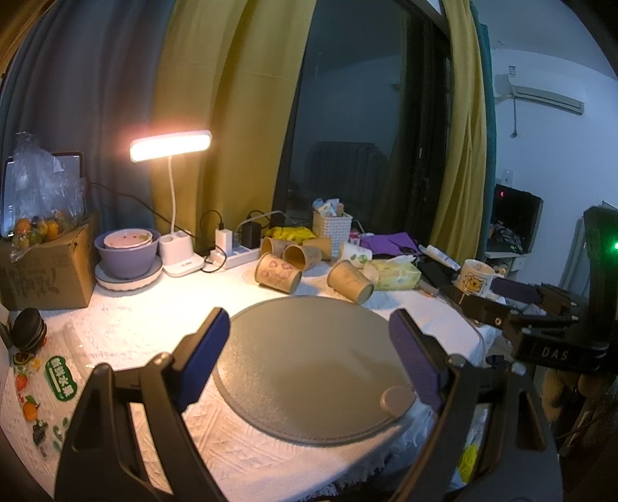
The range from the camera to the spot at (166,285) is 17.2 inches.
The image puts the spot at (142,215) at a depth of 18.6 inches.
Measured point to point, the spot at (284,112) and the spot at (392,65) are 32.8 inches apart.
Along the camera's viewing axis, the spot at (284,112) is 21.6 inches out.
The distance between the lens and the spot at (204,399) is 8.8 inches.
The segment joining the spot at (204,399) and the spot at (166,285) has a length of 11.7 inches.
